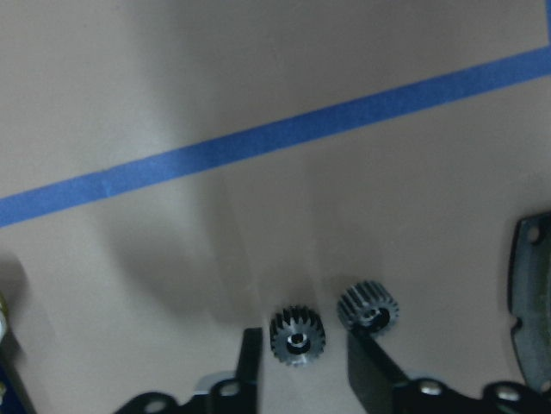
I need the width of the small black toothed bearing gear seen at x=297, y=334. Width-wise, the small black toothed bearing gear seen at x=297, y=334 comes in at 2.1 centimeters.
